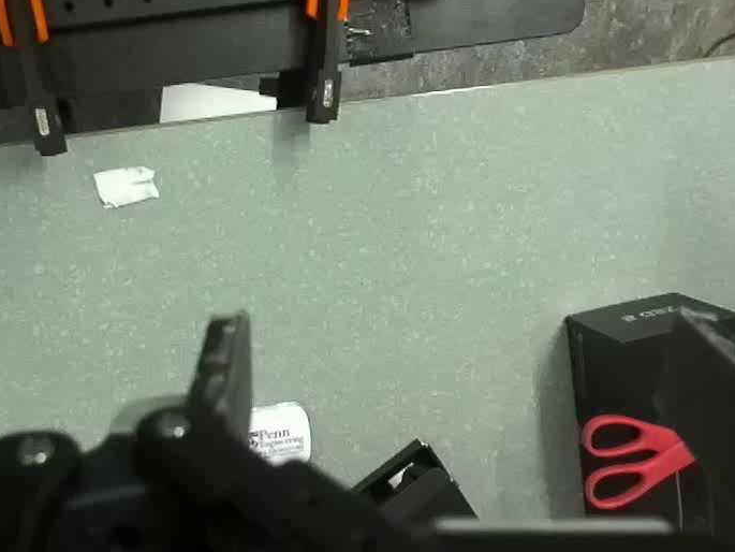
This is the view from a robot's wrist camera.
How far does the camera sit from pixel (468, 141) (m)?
Close to 0.599 m.
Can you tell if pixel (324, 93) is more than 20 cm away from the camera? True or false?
true
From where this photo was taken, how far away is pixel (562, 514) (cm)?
69.7 cm.
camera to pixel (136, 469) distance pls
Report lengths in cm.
Roughly 11.1 cm.
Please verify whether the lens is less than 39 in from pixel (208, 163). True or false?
true
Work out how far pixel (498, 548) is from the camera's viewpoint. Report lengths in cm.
Roughly 9.5 cm.
